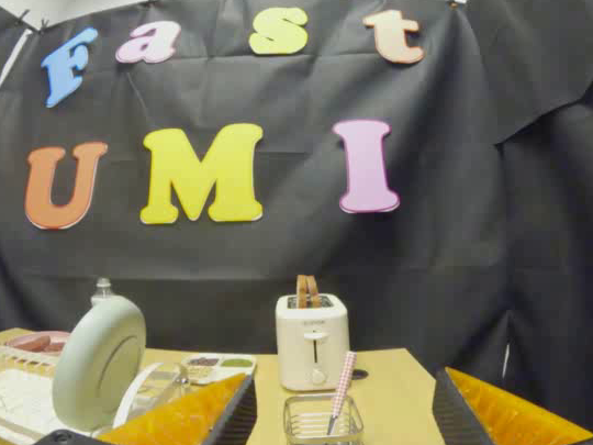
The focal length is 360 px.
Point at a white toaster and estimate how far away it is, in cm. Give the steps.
Pixel: (312, 327)
Edges: (276, 344), (348, 340)
Size in the image = √((348 − 276)² + (344 − 340)²) = 72 px
True size ≈ 11.9 cm
Depth = focal length × true size ÷ size in the image = 360 × 11.9 ÷ 72 = 59.5 cm
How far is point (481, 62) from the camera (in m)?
1.00
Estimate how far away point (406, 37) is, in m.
1.00
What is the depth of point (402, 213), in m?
0.97
